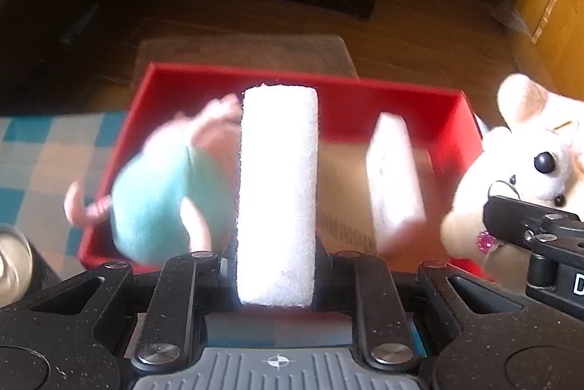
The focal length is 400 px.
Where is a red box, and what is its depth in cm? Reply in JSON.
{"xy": [439, 118], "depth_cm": 34.5}
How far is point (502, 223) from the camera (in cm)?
14.4
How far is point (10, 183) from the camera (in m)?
0.300
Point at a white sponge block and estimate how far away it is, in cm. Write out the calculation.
Position in the image: (277, 209)
Edges: (274, 305), (280, 85)
Apparent span = √((280 - 274)² + (305 - 85)²) = 220 px
Real span ≈ 5.4 cm
Depth = focal length · real span / apparent span = 400 · 5.4 / 220 = 9.8 cm
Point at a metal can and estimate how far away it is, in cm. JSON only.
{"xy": [0, 269], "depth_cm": 16.8}
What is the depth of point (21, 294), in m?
0.162
